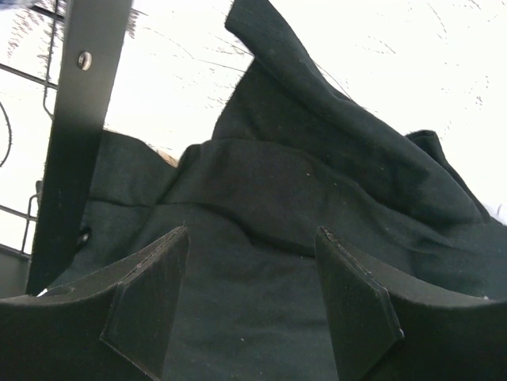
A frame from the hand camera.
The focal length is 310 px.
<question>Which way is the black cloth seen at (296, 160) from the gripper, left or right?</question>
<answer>right</answer>
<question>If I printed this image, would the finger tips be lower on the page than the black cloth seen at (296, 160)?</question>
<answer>yes</answer>
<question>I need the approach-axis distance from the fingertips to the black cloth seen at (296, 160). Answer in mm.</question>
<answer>58</answer>
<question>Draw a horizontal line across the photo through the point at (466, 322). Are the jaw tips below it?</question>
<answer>no</answer>
